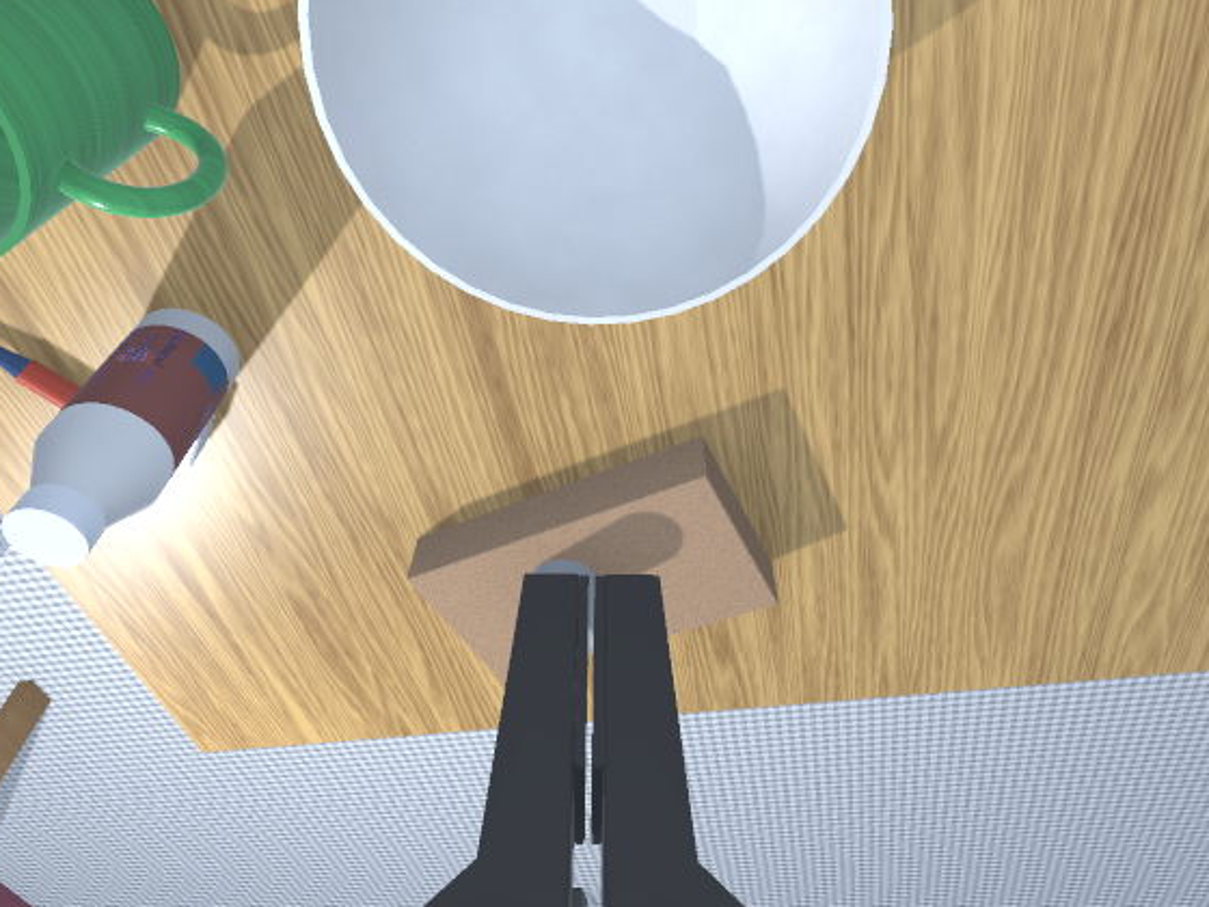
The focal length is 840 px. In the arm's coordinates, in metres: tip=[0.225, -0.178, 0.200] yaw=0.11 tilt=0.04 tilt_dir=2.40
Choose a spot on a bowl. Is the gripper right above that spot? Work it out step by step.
Bowl: at (596, 83)
Spot straight below the gripper: (616, 87)
Gap right in the picture ≈ -0.008 m
Gap up in the picture ≈ 0.001 m
Picture right, in the arm's axes = (cos(yaw), sin(yaw)) = (cos(0.11), sin(0.11)) = (0.994, 0.110)
Picture up, in the arm's axes = (-sin(yaw), cos(yaw)) = (-0.110, 0.994)
Move = gap right * picture right + gap up * picture up = -0.008 * (0.994, 0.110) + 0.001 * (-0.110, 0.994) = (-0.008, 0.000) m
New position = tip + move = (0.225, -0.178) + (-0.008, 0.000) = (0.217, -0.178) m
Length of the move = sqrt((-0.008)^2 + 0.000^2) = 0.008 m
Lined up (within 0.02 m)? 0.008 < 0.02, so yes
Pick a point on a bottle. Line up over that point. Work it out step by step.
Bottle: at (121, 435)
Spot straight below the gripper: (616, 87)
Gap right in the picture ≈ -0.186 m
Gap up in the picture ≈ -0.111 m
Picture right, in the arm's axes = (cos(yaw), sin(yaw)) = (cos(0.11), sin(0.11)) = (0.994, 0.110)
Picture up, in the arm's axes = (-sin(yaw), cos(yaw)) = (-0.110, 0.994)
Move = gap right * picture right + gap up * picture up = -0.186 * (0.994, 0.110) + (-0.111) * (-0.110, 0.994) = (-0.173, -0.131) m
New position = tip + move = (0.225, -0.178) + (-0.173, -0.131) = (0.052, -0.309) m
Length of the move = sqrt((-0.173)^2 + (-0.131)^2) = 0.217 m
Lined up before moving (within 0.02 m)? 0.217 >= 0.02, so no
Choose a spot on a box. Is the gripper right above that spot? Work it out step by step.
Box: at (603, 532)
Spot straight below the gripper: (616, 87)
Gap right in the picture ≈ 0.000 m
Gap up in the picture ≈ -0.210 m
Picture right, in the arm's axes = (cos(yaw), sin(yaw)) = (cos(0.11), sin(0.11)) = (0.994, 0.110)
Picture up, in the arm's axes = (-sin(yaw), cos(yaw)) = (-0.110, 0.994)
Move = gap right * picture right + gap up * picture up = 0.000 * (0.994, 0.110) + (-0.210) * (-0.110, 0.994) = (0.023, -0.209) m
New position = tip + move = (0.225, -0.178) + (0.023, -0.209) = (0.248, -0.387) m
Length of the move = sqrt(0.023^2 + (-0.209)^2) = 0.210 m
Lined up (within 0.02 m)? 0.210 >= 0.02, so no
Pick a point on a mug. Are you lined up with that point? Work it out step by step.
Mug: at (48, 87)
Spot straight below the gripper: (616, 87)
Gap right in the picture ≈ -0.169 m
Gap up in the picture ≈ 0.018 m
Picture right, in the arm's axes = (cos(yaw), sin(yaw)) = (cos(0.11), sin(0.11)) = (0.994, 0.110)
Picture up, in the arm's axes = (-sin(yaw), cos(yaw)) = (-0.110, 0.994)
Move = gap right * picture right + gap up * picture up = -0.169 * (0.994, 0.110) + 0.018 * (-0.110, 0.994) = (-0.170, -0.001) m
New position = tip + move = (0.225, -0.178) + (-0.170, -0.001) = (0.055, -0.179) m
Length of the move = sqrt((-0.170)^2 + (-0.001)^2) = 0.170 m
Lined up (within 0.02 m)? 0.170 >= 0.02, so no
